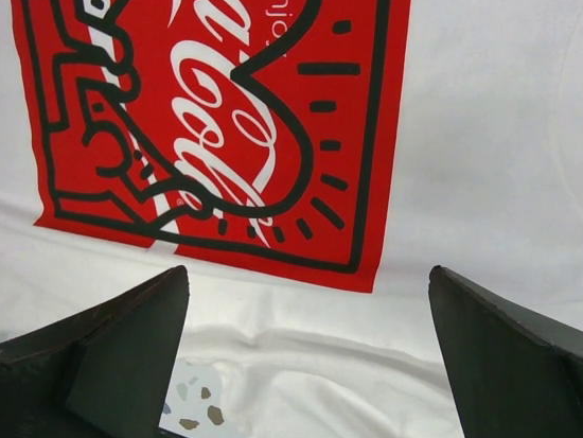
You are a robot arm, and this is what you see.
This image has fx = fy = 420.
**Question:** Find how much deeper the spot at <36, 173> is than the spot at <417, 287> in this image. (in millimeters)
**Answer:** About 75 mm.

**Question:** Please tell me the depth of the spot at <316, 381> as seen from the camera. (in millimeters)
**Answer:** 287 mm.

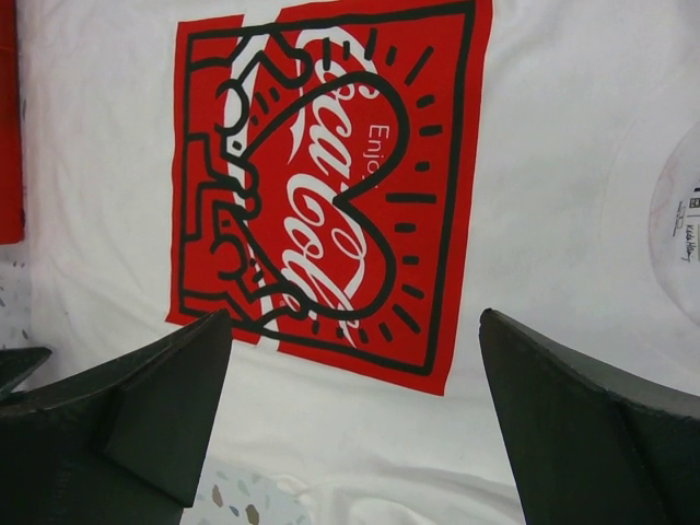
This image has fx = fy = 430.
**Question:** Find how much deeper the spot at <655, 196> is than the spot at <108, 444> in this image. (in millimeters)
**Answer:** About 148 mm.

**Question:** Please tell me the depth of the spot at <28, 263> as seen from the camera. (in millimeters)
**Answer:** 480 mm.

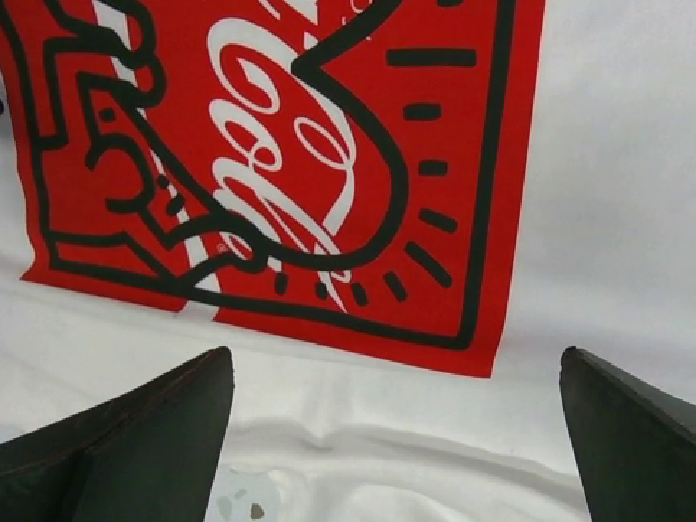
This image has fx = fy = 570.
**Question:** Find how much deeper the spot at <290, 149> is than the spot at <554, 258> in this image. (in millimeters)
**Answer:** About 32 mm.

**Question:** Please tell me the depth of the spot at <385, 482> as seen from the camera. (in millimeters)
**Answer:** 277 mm.

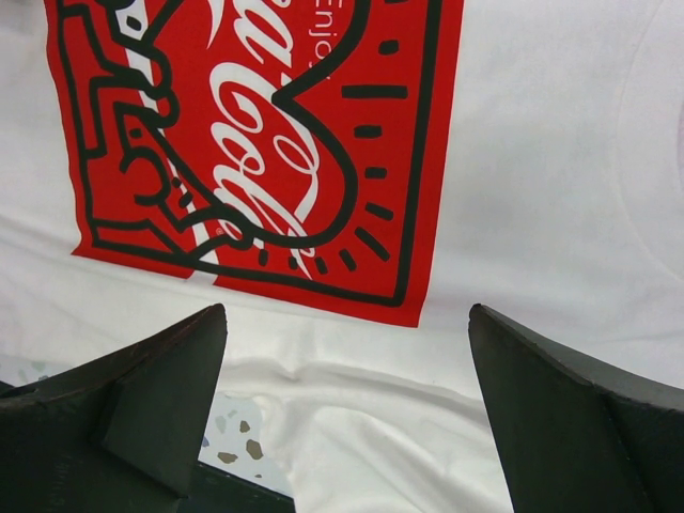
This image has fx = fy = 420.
**Question:** Please tell me the depth of the spot at <433, 374> as seen from the camera. (in millimeters)
**Answer:** 254 mm.

